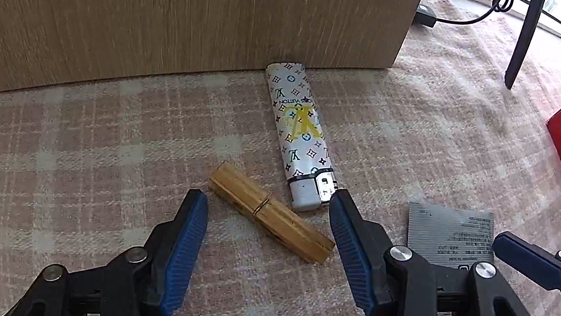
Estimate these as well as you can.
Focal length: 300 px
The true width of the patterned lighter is 2.2 cm.
